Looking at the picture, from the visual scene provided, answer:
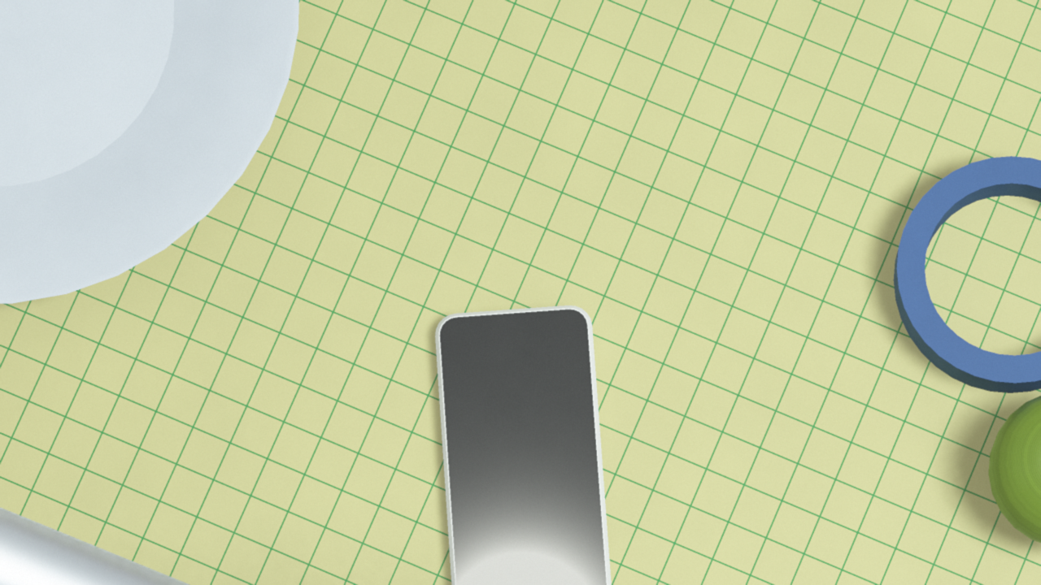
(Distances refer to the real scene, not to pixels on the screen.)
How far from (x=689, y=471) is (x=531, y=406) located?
0.074 metres

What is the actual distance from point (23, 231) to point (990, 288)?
422 millimetres

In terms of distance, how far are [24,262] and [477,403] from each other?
207mm

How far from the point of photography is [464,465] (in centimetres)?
200.0

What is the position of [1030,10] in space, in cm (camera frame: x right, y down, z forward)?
(22.5, -12.4, 204.5)

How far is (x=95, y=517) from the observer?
200.7 cm

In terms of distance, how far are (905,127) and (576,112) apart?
145 millimetres

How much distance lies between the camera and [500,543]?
6.537 ft

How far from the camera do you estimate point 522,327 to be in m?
2.012

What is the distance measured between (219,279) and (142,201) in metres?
0.048

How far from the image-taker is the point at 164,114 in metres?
2.036

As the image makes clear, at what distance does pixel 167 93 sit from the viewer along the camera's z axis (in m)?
2.039

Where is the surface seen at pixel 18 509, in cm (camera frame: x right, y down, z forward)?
(-21.8, 9.4, 200.8)

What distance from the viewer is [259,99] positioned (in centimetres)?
202.2

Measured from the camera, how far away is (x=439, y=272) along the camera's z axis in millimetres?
2026

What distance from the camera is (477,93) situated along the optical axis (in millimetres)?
2042

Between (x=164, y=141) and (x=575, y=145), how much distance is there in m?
0.180

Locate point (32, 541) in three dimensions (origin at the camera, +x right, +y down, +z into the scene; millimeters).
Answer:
(-163, 83, 1548)
